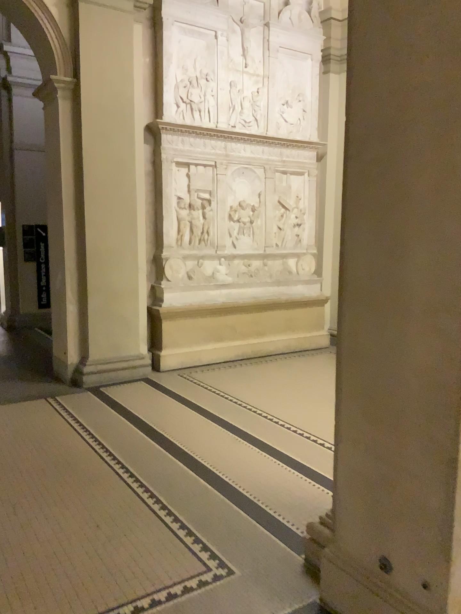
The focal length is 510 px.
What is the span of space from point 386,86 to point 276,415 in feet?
10.7

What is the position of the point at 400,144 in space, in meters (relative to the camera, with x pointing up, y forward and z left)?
(0.55, 1.80, -0.60)

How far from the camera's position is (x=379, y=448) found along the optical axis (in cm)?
197

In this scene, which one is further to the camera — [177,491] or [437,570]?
[177,491]

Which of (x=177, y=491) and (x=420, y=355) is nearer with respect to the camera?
(x=420, y=355)

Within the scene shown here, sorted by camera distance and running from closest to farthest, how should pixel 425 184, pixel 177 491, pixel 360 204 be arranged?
pixel 425 184 → pixel 360 204 → pixel 177 491

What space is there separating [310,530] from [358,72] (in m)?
2.05

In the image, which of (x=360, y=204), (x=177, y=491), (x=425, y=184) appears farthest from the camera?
(x=177, y=491)

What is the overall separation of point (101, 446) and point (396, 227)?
2.86 m

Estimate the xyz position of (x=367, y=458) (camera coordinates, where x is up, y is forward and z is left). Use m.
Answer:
(-0.62, 2.02, -0.54)

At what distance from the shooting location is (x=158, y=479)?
3.31 m

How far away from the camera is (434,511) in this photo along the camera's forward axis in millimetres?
1780

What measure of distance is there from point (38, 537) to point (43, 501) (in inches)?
14.8

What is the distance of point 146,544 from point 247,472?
3.21 feet

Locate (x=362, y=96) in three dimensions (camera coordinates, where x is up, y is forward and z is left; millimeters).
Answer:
(774, 1941, -503)

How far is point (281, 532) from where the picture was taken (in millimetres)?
2732

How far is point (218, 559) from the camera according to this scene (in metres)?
2.51

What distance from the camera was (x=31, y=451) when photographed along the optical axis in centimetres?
374

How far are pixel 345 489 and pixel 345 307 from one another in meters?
0.76

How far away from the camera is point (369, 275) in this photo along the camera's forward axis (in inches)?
77.3

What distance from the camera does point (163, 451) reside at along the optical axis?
12.3 ft

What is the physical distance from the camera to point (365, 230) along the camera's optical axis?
6.48ft
